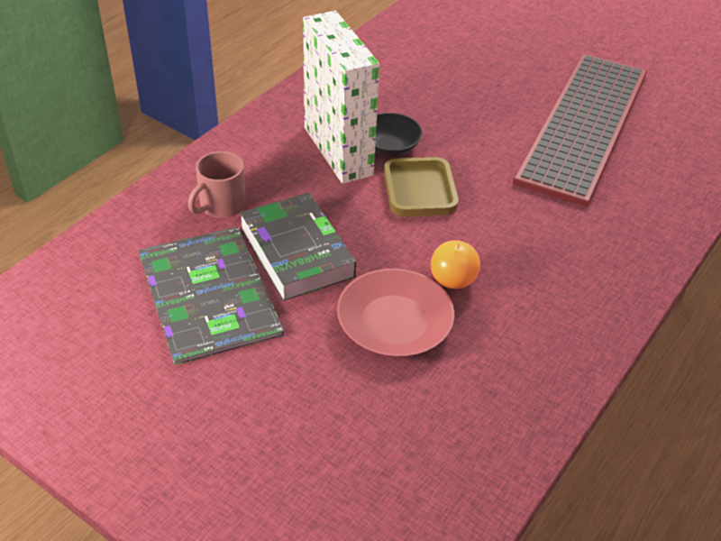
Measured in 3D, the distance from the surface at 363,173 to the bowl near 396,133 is 0.13 meters.
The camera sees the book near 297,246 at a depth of 1.36 meters.
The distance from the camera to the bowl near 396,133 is 1.61 meters.
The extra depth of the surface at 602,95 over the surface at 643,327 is 0.38 meters.
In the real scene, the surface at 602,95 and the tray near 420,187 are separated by 0.44 meters, point to point.
